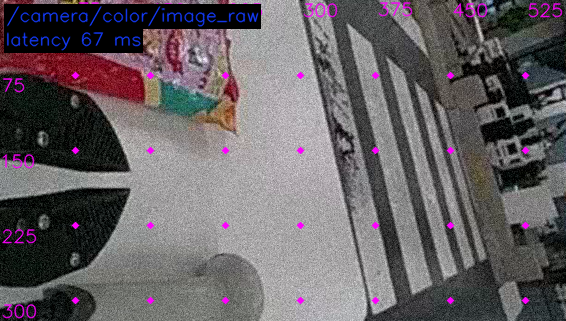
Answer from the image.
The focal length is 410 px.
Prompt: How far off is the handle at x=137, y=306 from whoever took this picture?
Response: Roughly 0.24m

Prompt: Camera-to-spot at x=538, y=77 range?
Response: Roughly 11.75m

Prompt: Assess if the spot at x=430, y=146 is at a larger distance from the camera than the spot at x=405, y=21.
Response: No

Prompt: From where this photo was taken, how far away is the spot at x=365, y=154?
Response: Roughly 3.00m

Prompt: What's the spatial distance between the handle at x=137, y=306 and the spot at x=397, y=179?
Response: Roughly 3.35m

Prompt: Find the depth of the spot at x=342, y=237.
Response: Roughly 0.61m

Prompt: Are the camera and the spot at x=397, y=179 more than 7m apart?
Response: No

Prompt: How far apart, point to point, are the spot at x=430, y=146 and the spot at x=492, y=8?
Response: Roughly 11.61m

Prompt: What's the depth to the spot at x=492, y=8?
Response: Roughly 14.04m

